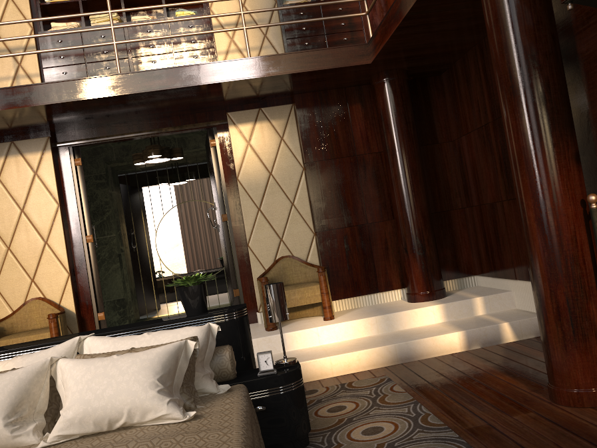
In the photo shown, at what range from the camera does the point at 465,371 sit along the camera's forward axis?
11.7 ft

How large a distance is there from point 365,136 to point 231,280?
1744 mm

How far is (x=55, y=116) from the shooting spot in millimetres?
4627

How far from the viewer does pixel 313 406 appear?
3.34 m

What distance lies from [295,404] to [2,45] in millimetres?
4105

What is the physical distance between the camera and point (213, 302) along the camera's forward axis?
698 cm

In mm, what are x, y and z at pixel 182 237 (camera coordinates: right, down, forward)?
(-1362, 156, 6972)

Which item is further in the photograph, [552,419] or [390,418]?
[390,418]

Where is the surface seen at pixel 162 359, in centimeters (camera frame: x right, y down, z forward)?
(-51, 50, 222)

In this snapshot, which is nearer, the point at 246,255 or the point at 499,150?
the point at 499,150

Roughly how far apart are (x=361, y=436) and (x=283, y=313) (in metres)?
0.66

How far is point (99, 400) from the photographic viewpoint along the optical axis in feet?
6.85

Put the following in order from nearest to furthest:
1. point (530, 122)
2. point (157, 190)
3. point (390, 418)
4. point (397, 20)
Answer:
point (530, 122) < point (390, 418) < point (397, 20) < point (157, 190)

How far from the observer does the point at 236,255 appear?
5.27 metres

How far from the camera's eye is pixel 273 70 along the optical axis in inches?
176

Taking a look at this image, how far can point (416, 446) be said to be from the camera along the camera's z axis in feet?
8.20

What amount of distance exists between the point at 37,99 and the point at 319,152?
2.25 metres

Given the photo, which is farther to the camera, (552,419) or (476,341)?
(476,341)

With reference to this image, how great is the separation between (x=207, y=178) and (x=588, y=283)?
507 cm

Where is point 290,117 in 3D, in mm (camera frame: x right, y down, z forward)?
(-71, -945, 5224)

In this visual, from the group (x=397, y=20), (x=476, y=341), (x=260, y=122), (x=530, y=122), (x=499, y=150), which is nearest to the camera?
(x=530, y=122)

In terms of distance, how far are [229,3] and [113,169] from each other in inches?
103

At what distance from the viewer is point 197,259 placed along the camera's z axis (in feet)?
22.9
